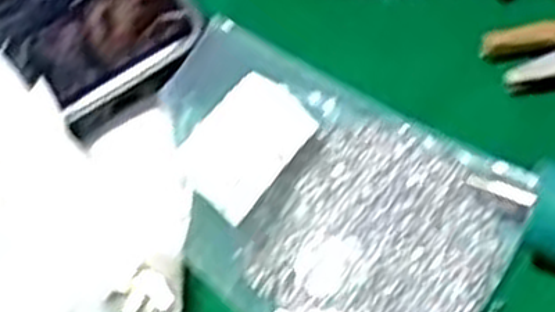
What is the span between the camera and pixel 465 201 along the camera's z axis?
1.133 feet

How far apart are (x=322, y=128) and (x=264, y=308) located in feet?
0.23

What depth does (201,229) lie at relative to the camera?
341mm

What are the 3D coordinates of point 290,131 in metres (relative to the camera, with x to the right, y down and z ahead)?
(0.005, -0.009, 0.359)

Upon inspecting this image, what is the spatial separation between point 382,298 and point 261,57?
0.334ft

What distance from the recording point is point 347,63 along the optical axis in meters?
0.41

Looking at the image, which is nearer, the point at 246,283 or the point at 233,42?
the point at 246,283

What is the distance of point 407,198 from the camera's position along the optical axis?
348 mm

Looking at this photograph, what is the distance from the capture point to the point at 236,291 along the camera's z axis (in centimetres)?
33.5

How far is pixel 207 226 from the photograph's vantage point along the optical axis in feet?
1.12

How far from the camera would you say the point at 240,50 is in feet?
1.24

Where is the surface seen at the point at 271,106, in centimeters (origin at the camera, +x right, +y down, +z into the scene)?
(-0.2, -1.7, 35.9)

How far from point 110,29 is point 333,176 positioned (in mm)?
100

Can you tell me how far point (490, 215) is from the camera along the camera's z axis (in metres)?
0.34

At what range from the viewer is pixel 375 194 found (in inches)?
13.83

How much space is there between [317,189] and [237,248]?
0.04m

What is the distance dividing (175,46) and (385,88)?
0.09 metres

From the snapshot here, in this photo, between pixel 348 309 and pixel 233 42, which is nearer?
pixel 348 309

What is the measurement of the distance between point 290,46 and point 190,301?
12.2 cm

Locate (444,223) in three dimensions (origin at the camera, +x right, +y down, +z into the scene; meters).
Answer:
(0.055, 0.023, 0.342)
